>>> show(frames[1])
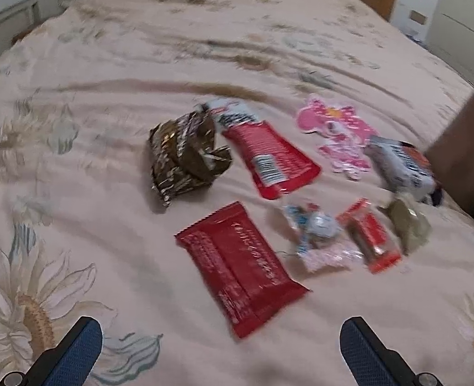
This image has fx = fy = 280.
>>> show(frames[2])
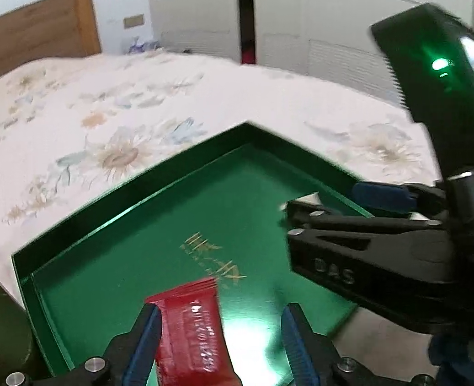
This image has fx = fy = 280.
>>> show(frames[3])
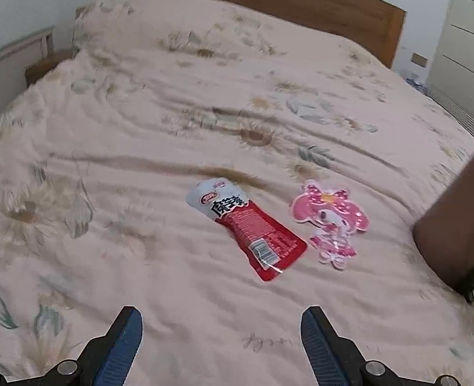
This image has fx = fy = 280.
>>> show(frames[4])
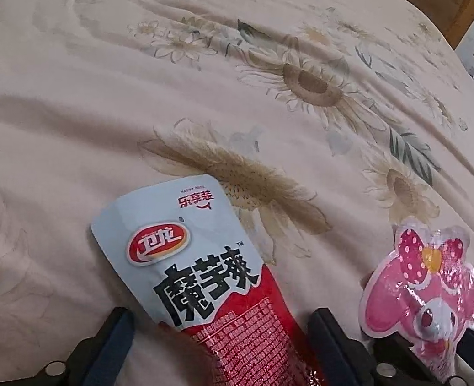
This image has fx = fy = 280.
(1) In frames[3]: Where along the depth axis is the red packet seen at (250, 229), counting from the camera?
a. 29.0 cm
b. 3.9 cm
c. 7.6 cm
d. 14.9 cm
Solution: a
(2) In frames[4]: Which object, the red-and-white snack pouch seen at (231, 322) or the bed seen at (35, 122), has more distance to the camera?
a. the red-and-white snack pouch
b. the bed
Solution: b
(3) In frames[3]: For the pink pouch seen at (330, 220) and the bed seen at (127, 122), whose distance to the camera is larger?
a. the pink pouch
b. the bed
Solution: b
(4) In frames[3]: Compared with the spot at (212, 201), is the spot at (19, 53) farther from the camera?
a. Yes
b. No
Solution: a
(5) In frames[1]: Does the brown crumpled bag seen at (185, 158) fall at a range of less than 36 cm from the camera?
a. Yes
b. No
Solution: a
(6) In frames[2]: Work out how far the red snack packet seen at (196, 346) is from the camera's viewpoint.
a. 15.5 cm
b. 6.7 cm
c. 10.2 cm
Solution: a
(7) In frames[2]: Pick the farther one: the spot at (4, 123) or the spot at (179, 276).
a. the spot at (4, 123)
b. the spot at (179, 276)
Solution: a
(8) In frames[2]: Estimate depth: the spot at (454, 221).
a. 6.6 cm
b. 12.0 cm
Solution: a
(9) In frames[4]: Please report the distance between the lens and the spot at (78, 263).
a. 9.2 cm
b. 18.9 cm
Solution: a
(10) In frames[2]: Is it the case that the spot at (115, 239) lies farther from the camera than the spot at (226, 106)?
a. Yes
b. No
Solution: b
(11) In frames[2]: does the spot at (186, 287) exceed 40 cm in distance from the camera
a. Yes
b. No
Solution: b
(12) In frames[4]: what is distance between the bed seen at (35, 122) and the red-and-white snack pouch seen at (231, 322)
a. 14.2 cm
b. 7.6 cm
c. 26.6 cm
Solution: a
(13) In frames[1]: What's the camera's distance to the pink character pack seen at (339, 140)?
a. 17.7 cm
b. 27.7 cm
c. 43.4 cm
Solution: b
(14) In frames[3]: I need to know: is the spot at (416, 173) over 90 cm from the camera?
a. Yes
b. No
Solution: b
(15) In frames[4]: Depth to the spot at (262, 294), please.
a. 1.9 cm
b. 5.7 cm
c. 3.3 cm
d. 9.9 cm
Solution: d
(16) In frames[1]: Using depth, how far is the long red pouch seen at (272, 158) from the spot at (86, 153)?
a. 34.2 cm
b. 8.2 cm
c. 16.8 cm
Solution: c
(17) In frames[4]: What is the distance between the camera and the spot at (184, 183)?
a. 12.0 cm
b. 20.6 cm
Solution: a
